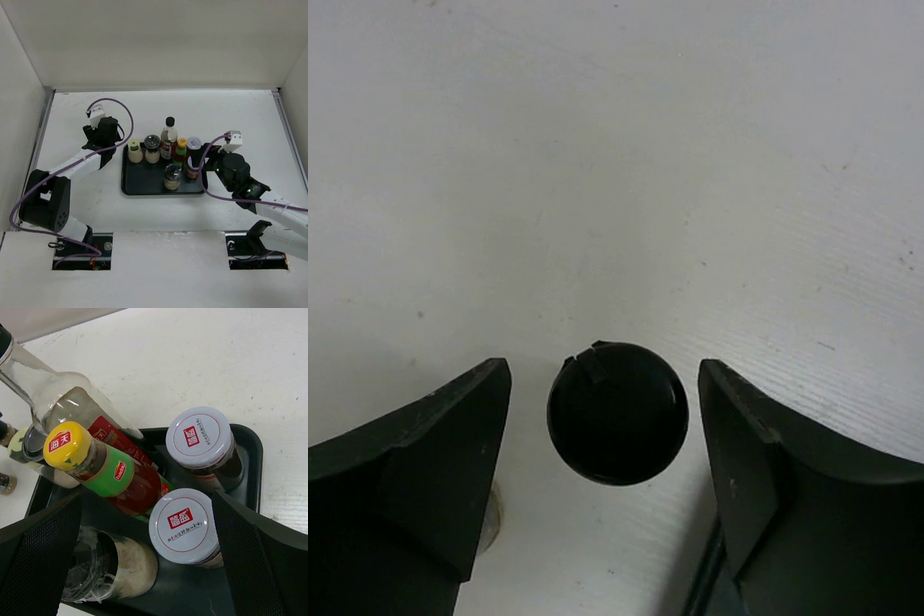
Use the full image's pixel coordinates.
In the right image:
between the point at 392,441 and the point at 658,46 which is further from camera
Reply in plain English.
For the point at 392,441 versus the point at 658,46, the deeper object is the point at 658,46.
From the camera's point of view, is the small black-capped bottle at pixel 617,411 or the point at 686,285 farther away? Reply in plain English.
Of the point at 686,285 and the small black-capped bottle at pixel 617,411, the camera is farther from the point at 686,285.
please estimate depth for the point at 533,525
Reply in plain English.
The estimated depth of the point at 533,525 from the camera is 23.5 cm.
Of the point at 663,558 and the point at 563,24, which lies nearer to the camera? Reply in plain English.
In the depth comparison of the point at 663,558 and the point at 563,24, the closer one is the point at 663,558.
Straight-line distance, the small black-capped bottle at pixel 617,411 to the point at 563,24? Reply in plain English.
The small black-capped bottle at pixel 617,411 and the point at 563,24 sit about 24.2 cm from each other.
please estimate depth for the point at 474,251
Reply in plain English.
The z-distance from the camera to the point at 474,251 is 25.9 cm.
